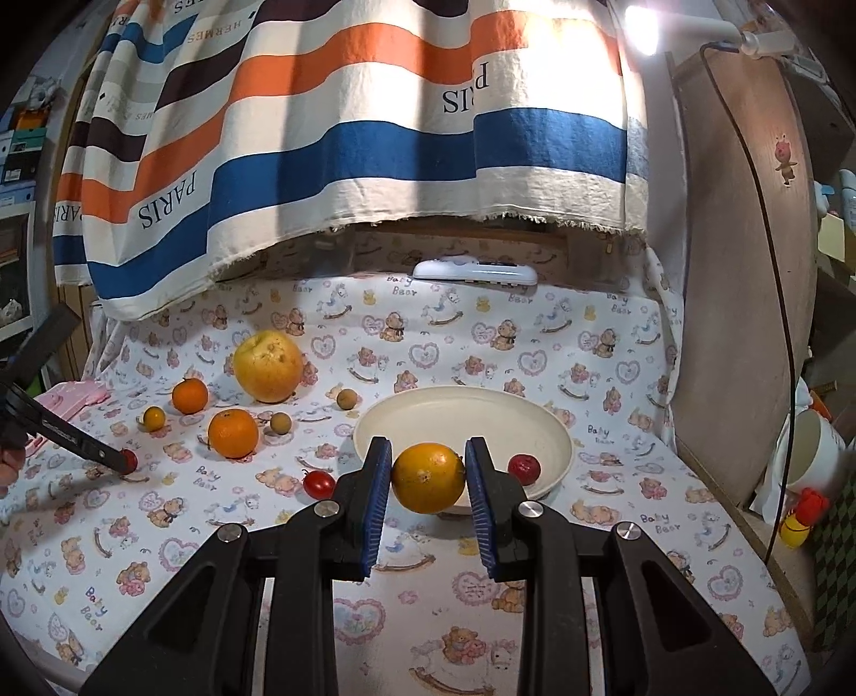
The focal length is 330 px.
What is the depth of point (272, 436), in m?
0.306
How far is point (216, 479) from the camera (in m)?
0.231
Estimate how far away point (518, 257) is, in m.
0.454
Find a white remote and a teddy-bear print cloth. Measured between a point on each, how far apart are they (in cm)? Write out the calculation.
White remote: pixel (471, 269), depth ≈ 34.9 cm
Teddy-bear print cloth: pixel (542, 344), depth ≈ 37.6 cm
Gap across the image ≈ 12.0 cm
Depth gap = 37.6 − 34.9 = 2.7 cm
Total distance = √(gap across the image² + depth gap²) = √(12.0² + 2.7²) = 12.3 cm
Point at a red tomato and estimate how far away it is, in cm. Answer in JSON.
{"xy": [319, 484], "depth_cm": 22.2}
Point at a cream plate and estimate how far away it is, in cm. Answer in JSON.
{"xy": [447, 416], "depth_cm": 34.2}
